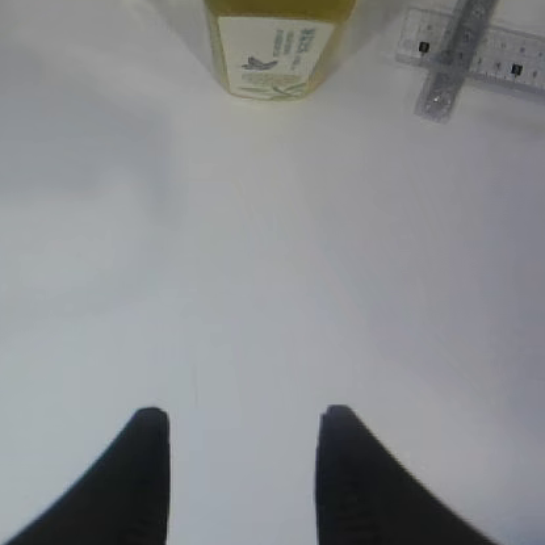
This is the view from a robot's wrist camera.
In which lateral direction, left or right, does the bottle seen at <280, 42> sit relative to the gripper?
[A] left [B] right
[B] right
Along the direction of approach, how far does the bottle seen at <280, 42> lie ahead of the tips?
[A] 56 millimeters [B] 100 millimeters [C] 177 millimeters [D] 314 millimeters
[C] 177 millimeters
